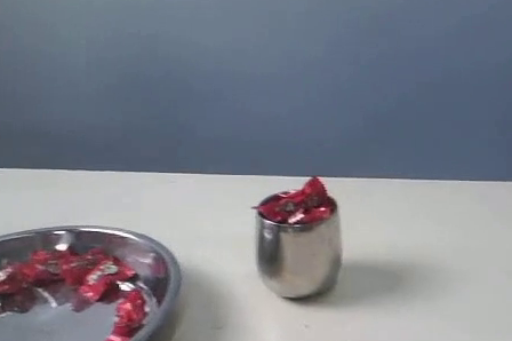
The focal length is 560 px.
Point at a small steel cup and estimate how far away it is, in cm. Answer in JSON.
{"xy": [298, 252], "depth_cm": 43.8}
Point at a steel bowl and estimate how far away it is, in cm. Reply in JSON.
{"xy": [68, 322], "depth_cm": 45.2}
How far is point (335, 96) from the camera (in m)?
0.878
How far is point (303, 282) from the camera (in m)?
0.451
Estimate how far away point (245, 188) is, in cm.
67.0
